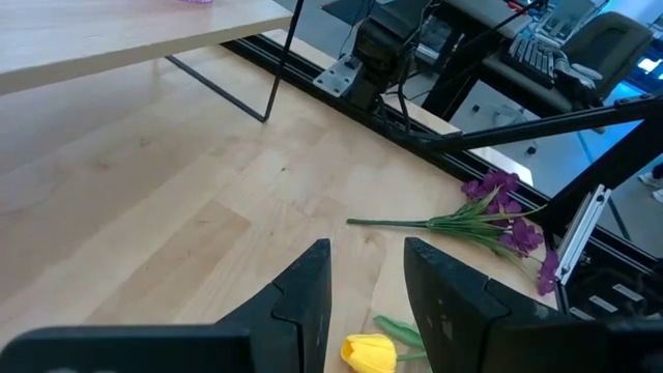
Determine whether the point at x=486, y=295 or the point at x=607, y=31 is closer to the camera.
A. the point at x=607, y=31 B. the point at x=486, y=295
B
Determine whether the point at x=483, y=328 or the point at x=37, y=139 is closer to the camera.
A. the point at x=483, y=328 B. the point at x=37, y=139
A
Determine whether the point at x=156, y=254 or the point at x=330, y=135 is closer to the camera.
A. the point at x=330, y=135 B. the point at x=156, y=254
B
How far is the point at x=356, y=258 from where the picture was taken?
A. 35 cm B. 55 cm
A
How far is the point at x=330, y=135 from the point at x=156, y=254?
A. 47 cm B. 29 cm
B
